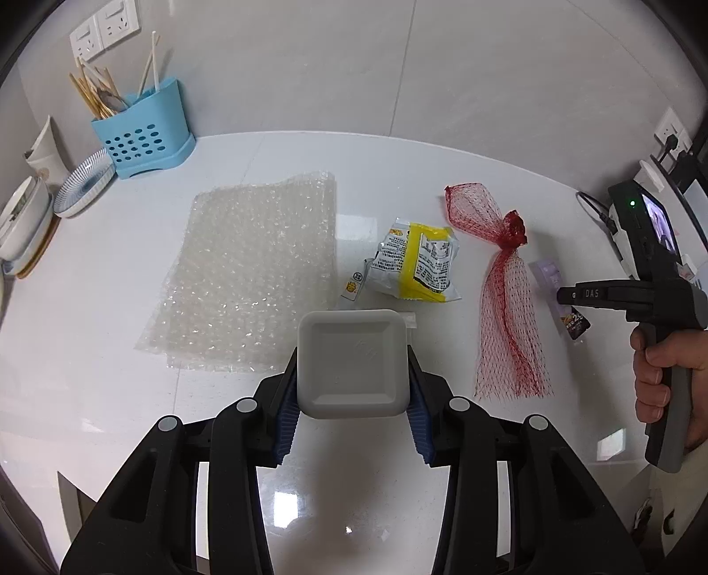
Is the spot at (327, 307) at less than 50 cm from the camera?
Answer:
Yes.
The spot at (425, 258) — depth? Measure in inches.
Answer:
Approximately 10.0 in.
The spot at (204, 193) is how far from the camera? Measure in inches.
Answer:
Approximately 11.9 in.
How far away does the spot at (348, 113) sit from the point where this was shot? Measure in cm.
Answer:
Approximately 34.2 cm.
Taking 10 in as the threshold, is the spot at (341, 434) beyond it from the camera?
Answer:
No.
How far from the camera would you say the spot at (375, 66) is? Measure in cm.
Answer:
Approximately 27.0 cm.
